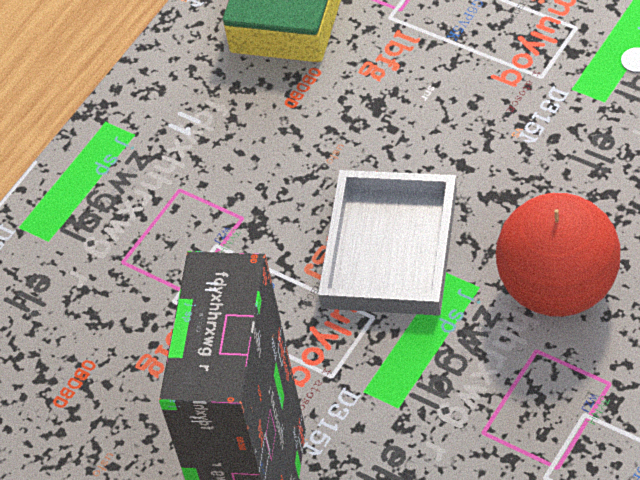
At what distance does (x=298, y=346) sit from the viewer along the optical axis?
1319 millimetres

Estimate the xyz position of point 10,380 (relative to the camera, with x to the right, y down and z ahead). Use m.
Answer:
(-0.195, 0.089, 1.328)

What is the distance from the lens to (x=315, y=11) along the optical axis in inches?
56.46

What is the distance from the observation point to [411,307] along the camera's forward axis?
131.8 cm

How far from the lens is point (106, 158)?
1425mm

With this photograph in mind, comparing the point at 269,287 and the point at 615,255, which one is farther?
the point at 615,255

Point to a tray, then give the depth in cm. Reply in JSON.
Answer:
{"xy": [388, 242], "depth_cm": 135.4}

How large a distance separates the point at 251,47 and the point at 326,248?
0.613 ft

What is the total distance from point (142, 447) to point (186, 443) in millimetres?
177

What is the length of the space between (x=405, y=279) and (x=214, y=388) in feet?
0.918

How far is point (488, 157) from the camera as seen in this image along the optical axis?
1.389m

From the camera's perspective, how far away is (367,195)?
1378 mm

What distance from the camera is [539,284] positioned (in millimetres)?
1264

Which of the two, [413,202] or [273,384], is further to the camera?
[413,202]

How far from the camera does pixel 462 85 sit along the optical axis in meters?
1.427

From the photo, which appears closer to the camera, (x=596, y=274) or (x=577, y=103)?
(x=596, y=274)

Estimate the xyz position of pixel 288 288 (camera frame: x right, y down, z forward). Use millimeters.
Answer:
(-20, 31, 1346)

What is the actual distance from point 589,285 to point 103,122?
0.374 meters
